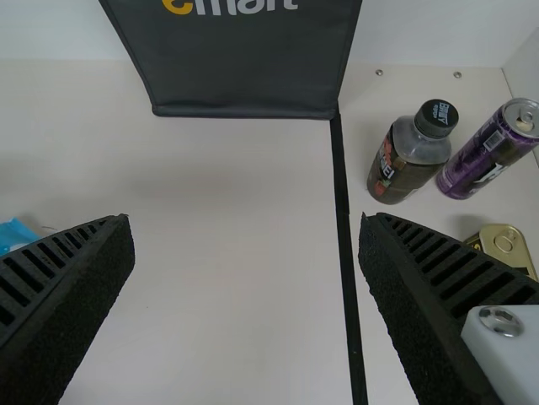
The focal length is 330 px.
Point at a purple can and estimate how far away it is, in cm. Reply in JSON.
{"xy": [488, 152], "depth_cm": 39.4}
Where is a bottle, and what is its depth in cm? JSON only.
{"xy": [408, 156], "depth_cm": 37.5}
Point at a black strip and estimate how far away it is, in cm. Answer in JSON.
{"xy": [345, 254], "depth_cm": 45.0}
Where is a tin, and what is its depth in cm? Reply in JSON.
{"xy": [505, 245], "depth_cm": 41.1}
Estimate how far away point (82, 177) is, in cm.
49.4
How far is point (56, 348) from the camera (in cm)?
7.0
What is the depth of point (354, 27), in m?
0.402
